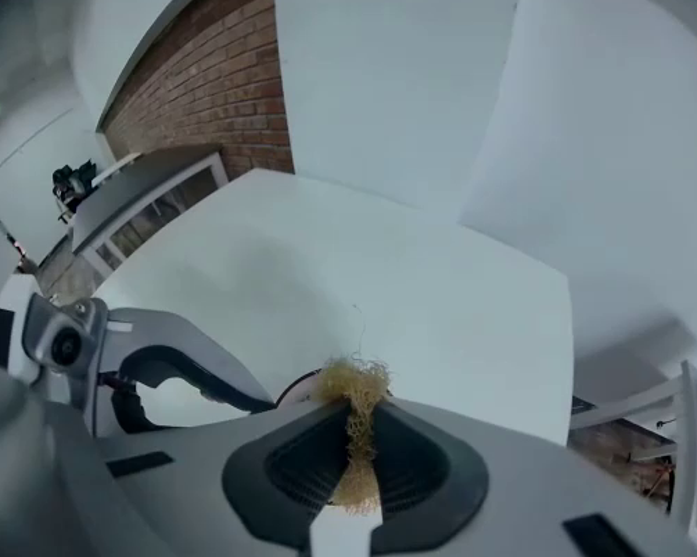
### Compute the norm of the vector from pixel 376,345 to pixel 416,105.
(A) 35.1 cm
(B) 17.4 cm
A

### the depth at pixel 543,347?
(A) 20.9 cm
(B) 40.1 cm
(C) 10.9 cm
(D) 5.7 cm
A

### Say the depth of pixel 430,313.
(A) 25.4 cm
(B) 47.5 cm
(C) 89.0 cm
A

### Distance of pixel 487,270 relative to pixel 543,347?
(A) 3.8 cm
(B) 2.0 cm
(C) 7.4 cm
(D) 14.3 cm
D

### closest to cam between pixel 376,345 and pixel 487,270?
(A) pixel 376,345
(B) pixel 487,270
A

### How far are pixel 416,390 and pixel 430,313 from each other?
(A) 5.8 cm
(B) 9.8 cm
B

### What's the camera's distance to pixel 416,390?
(A) 29.5 cm
(B) 19.7 cm
(C) 44.1 cm
B

